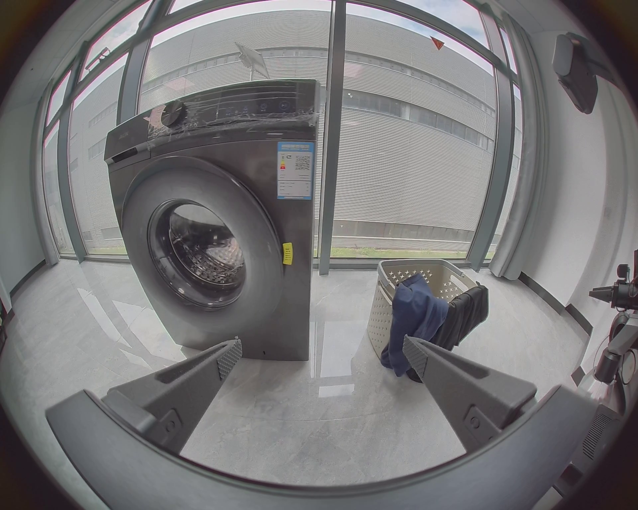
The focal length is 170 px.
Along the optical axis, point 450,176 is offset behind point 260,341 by 53.8 centimeters.
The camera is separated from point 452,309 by 45.2 centimeters.
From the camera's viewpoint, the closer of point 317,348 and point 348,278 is point 317,348.
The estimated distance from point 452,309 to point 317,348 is 52.8 centimeters.
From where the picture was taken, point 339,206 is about 114.0 centimeters away.
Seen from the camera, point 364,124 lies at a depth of 90.2 centimeters.
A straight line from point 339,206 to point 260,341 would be 93.4 centimeters long.
